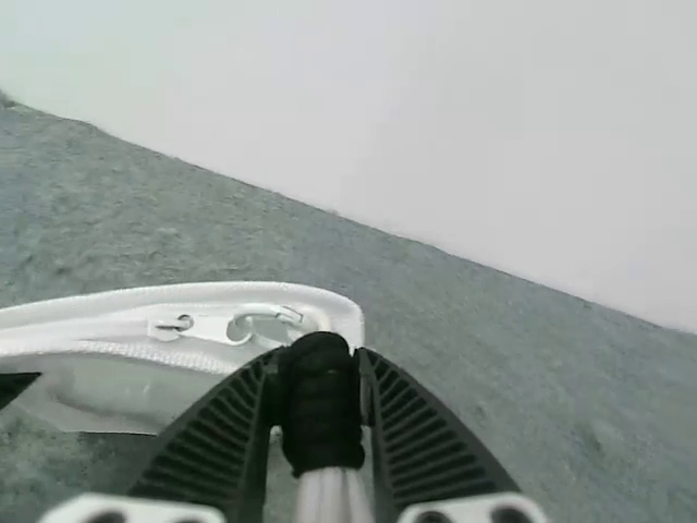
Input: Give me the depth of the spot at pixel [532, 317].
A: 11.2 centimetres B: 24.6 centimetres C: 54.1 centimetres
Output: C: 54.1 centimetres
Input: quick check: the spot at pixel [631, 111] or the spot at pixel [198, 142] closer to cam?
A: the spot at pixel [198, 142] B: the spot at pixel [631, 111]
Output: B: the spot at pixel [631, 111]
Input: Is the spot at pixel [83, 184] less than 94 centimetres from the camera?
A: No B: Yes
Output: B: Yes
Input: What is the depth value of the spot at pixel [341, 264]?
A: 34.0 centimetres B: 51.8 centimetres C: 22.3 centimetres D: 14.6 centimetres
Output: B: 51.8 centimetres
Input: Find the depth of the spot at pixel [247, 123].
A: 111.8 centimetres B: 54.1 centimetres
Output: B: 54.1 centimetres
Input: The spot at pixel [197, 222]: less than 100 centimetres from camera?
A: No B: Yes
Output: B: Yes
